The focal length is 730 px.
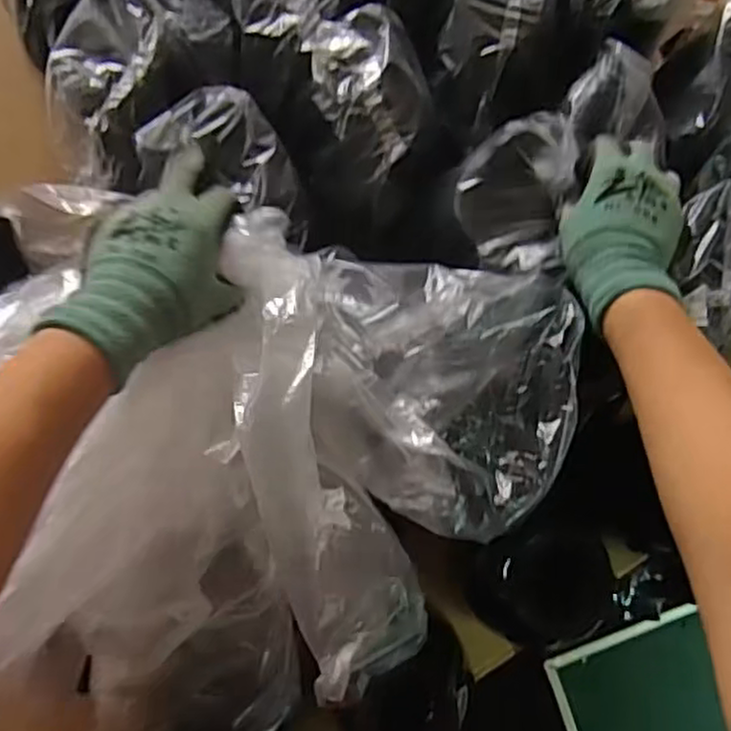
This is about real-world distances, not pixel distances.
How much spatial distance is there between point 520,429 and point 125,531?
26.5cm

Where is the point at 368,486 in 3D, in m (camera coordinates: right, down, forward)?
(0.002, 0.081, 0.484)

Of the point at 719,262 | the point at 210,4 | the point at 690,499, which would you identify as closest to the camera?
the point at 690,499

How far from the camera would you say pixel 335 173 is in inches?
23.44

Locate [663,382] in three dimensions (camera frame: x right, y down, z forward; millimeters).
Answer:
(163, 10, 391)

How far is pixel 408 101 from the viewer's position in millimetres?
594

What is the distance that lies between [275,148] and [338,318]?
0.504 feet

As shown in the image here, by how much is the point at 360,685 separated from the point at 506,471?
6.95 inches

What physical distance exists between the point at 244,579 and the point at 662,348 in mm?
302

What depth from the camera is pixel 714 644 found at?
0.33 m

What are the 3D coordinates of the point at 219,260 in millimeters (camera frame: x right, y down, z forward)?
(-92, -66, 474)

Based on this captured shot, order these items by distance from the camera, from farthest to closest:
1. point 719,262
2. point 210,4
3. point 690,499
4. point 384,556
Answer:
point 210,4, point 719,262, point 384,556, point 690,499

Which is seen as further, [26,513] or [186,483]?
[186,483]

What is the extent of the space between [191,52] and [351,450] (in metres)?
0.37

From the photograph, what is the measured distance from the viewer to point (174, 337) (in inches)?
17.58

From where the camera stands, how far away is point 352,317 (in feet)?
1.69

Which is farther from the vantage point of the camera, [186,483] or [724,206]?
[724,206]

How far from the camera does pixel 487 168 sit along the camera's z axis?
1.862ft

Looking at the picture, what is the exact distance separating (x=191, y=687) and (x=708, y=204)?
51.8cm

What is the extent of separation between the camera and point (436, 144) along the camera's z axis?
0.64 meters

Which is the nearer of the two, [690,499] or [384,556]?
[690,499]

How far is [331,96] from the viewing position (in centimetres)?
57.7

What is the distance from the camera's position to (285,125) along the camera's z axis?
2.118 feet
